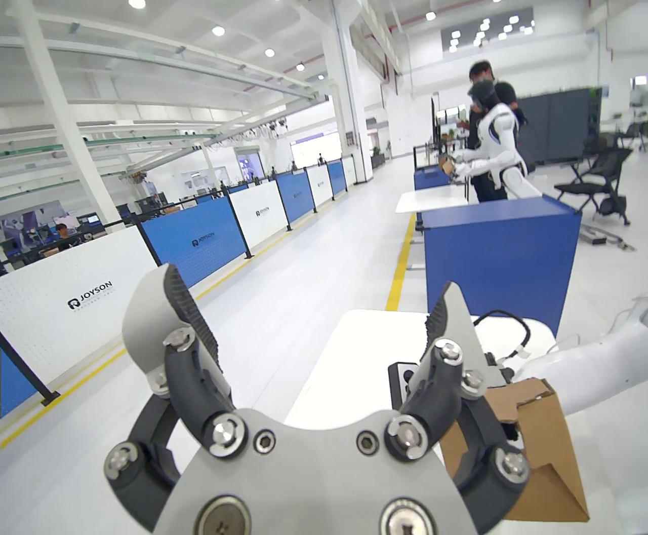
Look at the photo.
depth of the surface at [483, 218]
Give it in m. 1.084 m
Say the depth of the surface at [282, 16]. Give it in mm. 4320 mm
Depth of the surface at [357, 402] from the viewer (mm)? 568 mm
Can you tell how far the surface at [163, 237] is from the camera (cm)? 280.1 cm
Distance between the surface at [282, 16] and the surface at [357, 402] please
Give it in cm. 647.6 cm
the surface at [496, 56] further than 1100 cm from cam no
